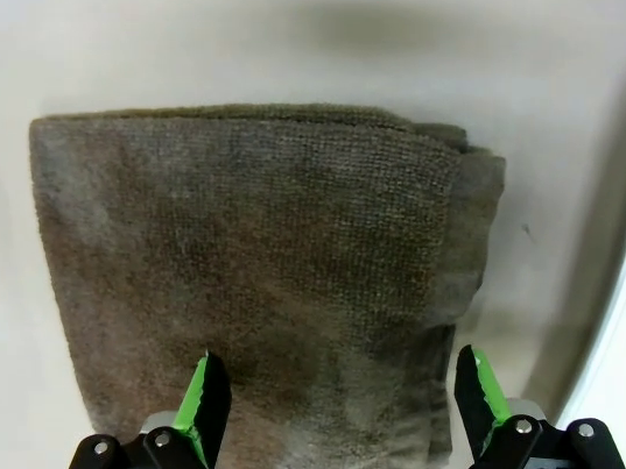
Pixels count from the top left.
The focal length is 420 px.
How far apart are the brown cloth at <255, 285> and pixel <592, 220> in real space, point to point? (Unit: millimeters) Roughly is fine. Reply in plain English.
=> Best guess: 121 mm.
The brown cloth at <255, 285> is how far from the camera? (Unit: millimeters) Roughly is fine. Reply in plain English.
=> 139 mm or so.
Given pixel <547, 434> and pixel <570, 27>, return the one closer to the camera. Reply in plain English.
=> I'd say pixel <547, 434>.
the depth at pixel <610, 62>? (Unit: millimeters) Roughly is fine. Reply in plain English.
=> Somewhere near 110 mm.
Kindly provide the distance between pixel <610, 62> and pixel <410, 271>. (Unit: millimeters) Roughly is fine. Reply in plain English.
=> ~101 mm
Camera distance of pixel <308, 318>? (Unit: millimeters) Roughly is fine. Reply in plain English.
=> Approximately 138 mm.
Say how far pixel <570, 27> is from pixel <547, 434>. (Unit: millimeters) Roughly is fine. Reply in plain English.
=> roughly 123 mm
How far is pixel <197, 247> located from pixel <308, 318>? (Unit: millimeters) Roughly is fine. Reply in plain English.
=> Somewhere around 43 mm.
